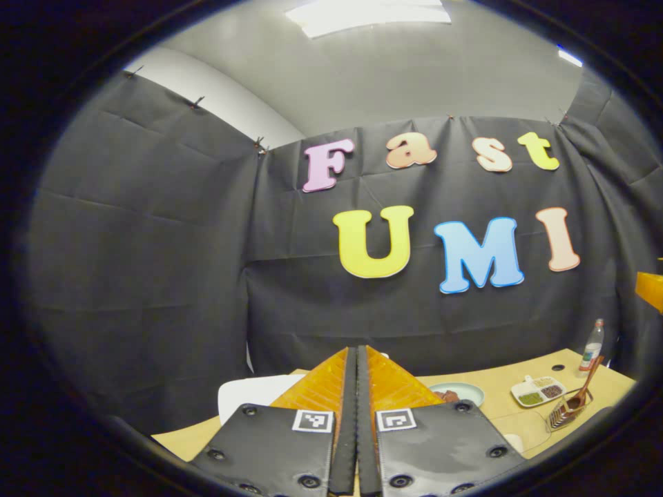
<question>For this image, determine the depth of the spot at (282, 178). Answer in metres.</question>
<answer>1.279 metres</answer>
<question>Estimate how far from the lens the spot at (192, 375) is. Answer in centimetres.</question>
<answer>71.0 centimetres</answer>
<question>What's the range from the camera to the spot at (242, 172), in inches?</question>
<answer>50.0 inches</answer>
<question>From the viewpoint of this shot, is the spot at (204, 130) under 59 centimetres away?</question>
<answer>no</answer>
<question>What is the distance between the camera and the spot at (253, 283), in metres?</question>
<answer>1.151 metres</answer>
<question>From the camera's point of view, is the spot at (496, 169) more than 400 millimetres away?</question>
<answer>yes</answer>
